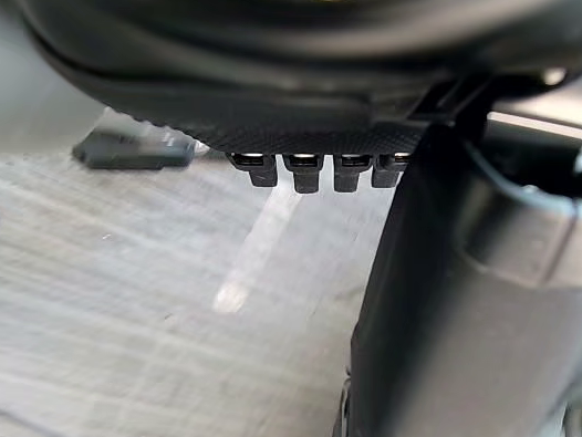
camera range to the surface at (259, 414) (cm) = 77.2
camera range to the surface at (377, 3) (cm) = 3.9
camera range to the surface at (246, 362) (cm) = 72.8
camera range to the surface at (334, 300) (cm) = 74.2
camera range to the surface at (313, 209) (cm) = 67.5
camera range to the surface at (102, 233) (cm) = 59.8
